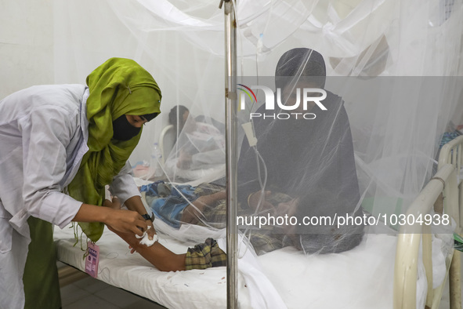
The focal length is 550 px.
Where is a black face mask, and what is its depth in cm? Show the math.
Location: (124, 129)
Endpoints: (113, 124), (136, 134)
Size in the image = √((136 − 113)² + (134 − 124)²) = 25 px
Physical size ≈ 8.1 cm
Depth = focal length × physical size / size in the image = 550 × 8.1 / 25 = 178.2 cm
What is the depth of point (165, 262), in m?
1.71
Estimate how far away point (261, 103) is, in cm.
132.6
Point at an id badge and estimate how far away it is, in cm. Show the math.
Location: (92, 259)
Endpoints: (92, 242), (92, 276)
Size in the image = 276 − 242 = 34 px
Physical size ≈ 11.3 cm
Depth = focal length × physical size / size in the image = 550 × 11.3 / 34 = 182.8 cm
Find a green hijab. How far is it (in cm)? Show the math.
Location: (102, 111)
Endpoints: (83, 230), (130, 59)
Size in the image = √((130 − 83)² + (230 − 59)²) = 177 px
Physical size ≈ 53.8 cm
Depth = focal length × physical size / size in the image = 550 × 53.8 / 177 = 167.2 cm
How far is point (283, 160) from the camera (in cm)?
133.6
